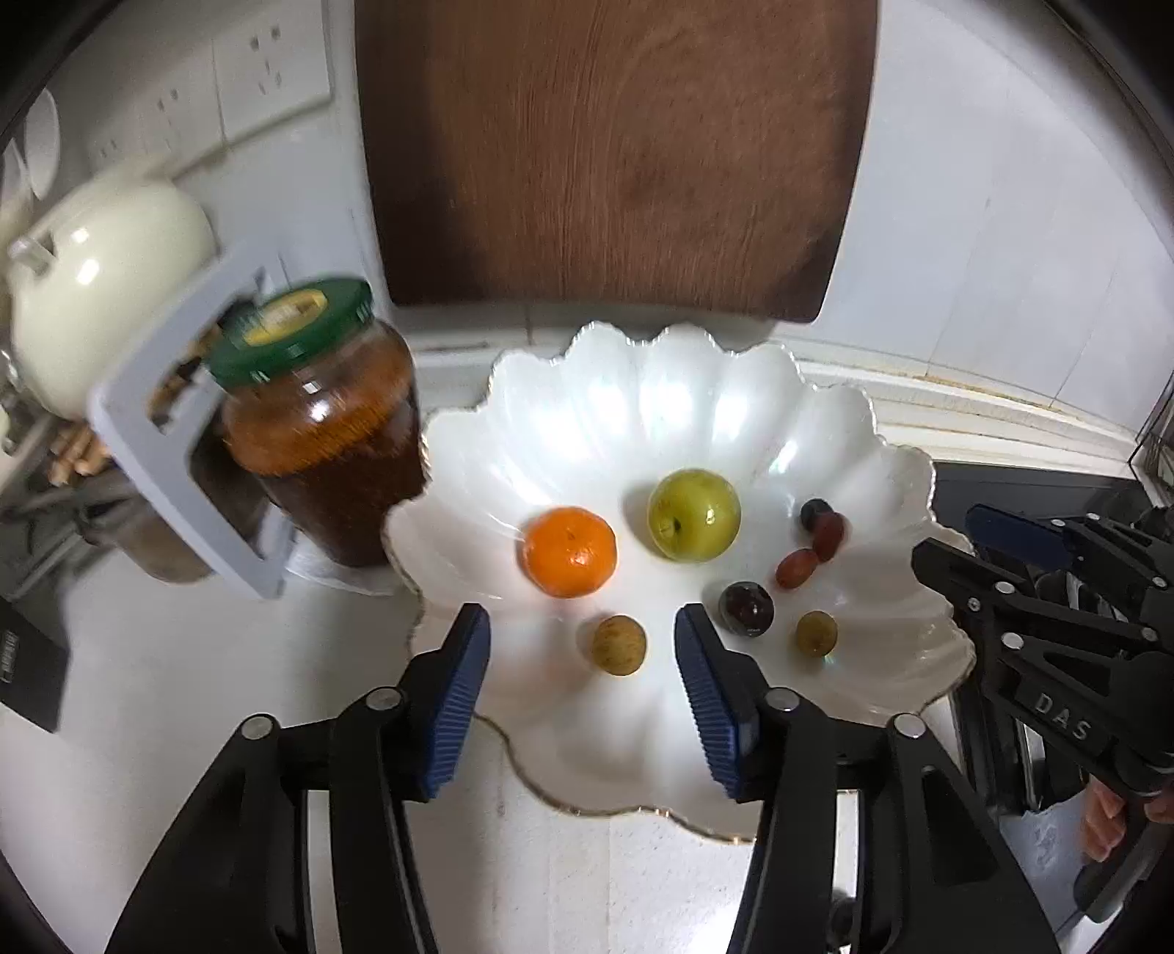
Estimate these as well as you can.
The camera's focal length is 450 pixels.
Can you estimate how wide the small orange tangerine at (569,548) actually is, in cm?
4.5 centimeters

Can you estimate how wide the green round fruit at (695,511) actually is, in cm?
4.7 centimeters

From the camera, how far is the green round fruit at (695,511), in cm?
21.0 centimeters

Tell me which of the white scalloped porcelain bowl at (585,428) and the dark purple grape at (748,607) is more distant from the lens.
The white scalloped porcelain bowl

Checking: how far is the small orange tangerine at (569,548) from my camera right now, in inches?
8.2 inches

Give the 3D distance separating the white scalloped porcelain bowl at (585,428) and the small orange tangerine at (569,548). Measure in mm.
95 millimeters

